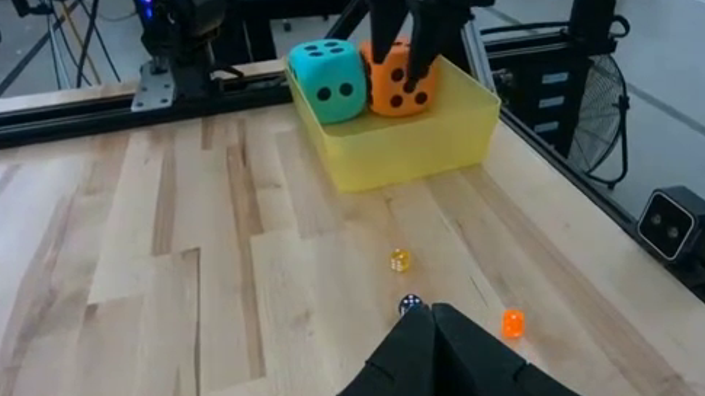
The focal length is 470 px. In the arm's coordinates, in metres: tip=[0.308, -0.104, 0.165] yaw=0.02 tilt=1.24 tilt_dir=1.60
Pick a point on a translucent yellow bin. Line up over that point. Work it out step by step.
Translucent yellow bin: at (380, 152)
Spot straight below the gripper: below the image
Gap right in the image: about -0.023 m
Gap up in the image: about 0.330 m
Image right, in the arm's axes = (cos(yaw), sin(yaw)) = (cos(0.02), sin(0.02)) = (1.000, 0.020)
Image up, in the arm's axes = (-sin(yaw), cos(yaw)) = (-0.020, 1.000)
Move = gap right * image right + gap up * image up = -0.023 * (1.000, 0.020) + 0.330 * (-0.020, 1.000) = (-0.030, 0.330) m
New position = tip + move = (0.308, -0.104) + (-0.030, 0.330) = (0.278, 0.226) m
Length of the move = sqrt((-0.030)^2 + 0.330^2) = 0.331 m
Already lined up (within 0.02 m)? 0.331 >= 0.02, so no
